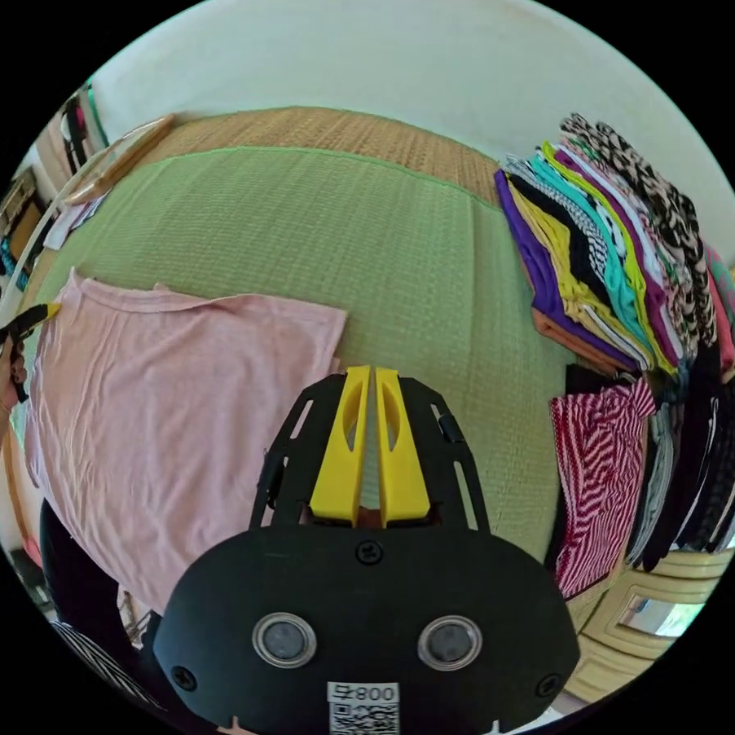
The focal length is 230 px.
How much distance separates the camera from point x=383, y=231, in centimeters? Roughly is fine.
33 cm.
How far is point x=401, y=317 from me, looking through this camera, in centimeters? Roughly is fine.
29 cm.
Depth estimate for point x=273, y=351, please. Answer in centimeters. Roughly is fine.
25 cm.
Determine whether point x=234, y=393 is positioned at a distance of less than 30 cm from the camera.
Yes.
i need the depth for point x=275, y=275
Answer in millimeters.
284 mm.
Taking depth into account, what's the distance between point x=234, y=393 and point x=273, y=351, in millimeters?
66 mm.
